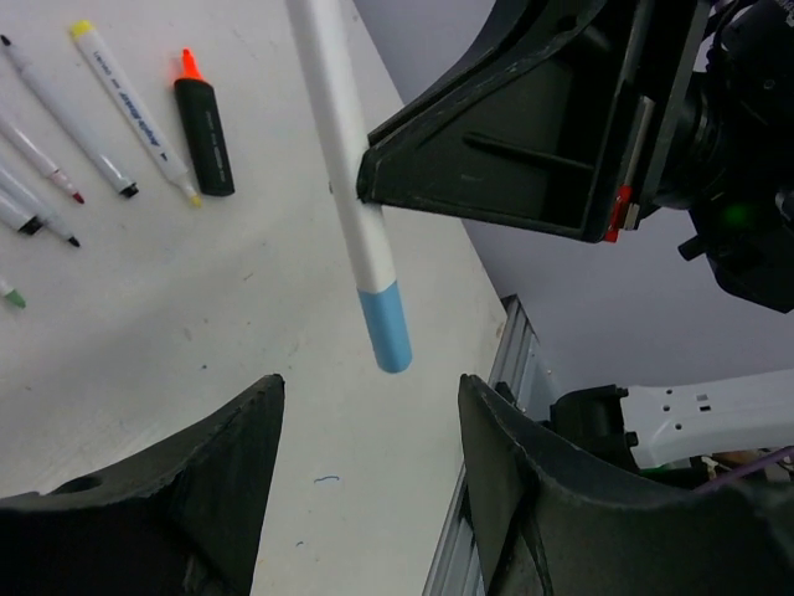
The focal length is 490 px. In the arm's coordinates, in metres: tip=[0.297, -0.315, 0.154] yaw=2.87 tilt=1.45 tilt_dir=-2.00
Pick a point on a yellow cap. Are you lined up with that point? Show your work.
Yellow cap: pixel (81, 27)
Going straight down, the gripper lands at: (131, 451)
Gap right in the picture ≈ -0.091 m
Gap up in the picture ≈ 0.205 m
Picture right, in the arm's axes = (cos(yaw), sin(yaw)) = (cos(2.87), sin(2.87)) = (-0.963, 0.268)
Picture up, in the arm's axes = (-sin(yaw), cos(yaw)) = (-0.268, -0.963)
Move = gap right · picture right + gap up · picture up = -0.091 · (-0.963, 0.268) + 0.205 · (-0.268, -0.963) = (0.033, -0.222) m
Target = tip + move = (0.297, -0.315) + (0.033, -0.222) = (0.330, -0.537) m
Length of the move = √(0.033² + (-0.222)²) = 0.224 m
Lined up (within 0.02 m)? 0.224 ≥ 0.02, so no
